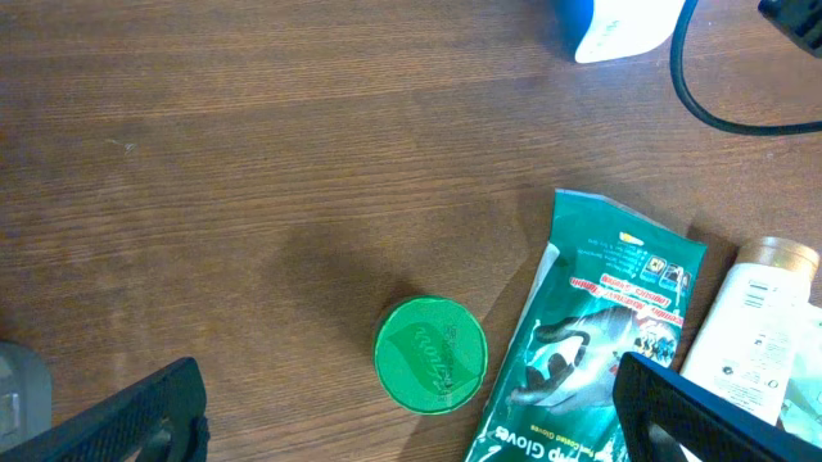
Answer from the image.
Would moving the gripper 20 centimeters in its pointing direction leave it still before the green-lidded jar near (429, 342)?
No
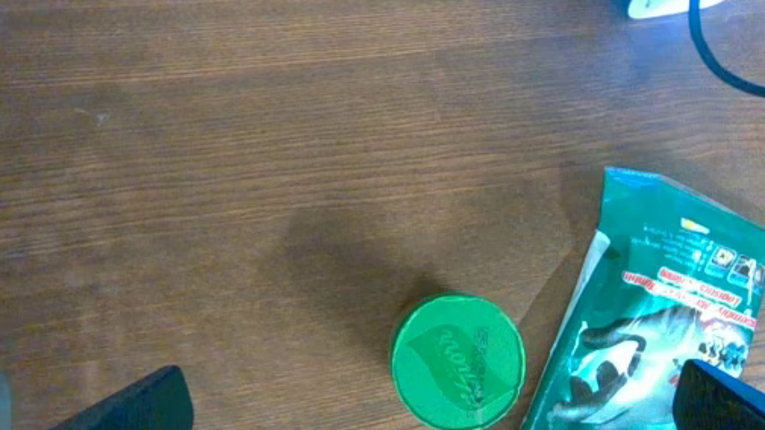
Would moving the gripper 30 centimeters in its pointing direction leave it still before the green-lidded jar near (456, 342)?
No
